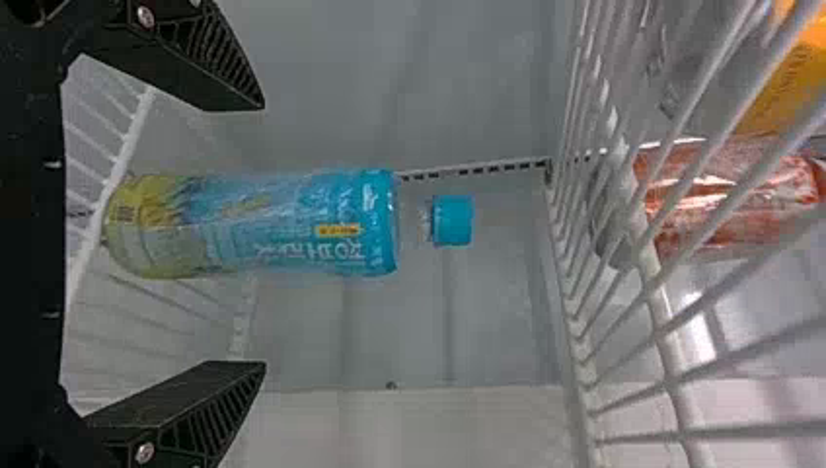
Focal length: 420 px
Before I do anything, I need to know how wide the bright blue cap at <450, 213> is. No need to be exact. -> 2 cm
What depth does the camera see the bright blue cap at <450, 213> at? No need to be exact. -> 24 cm
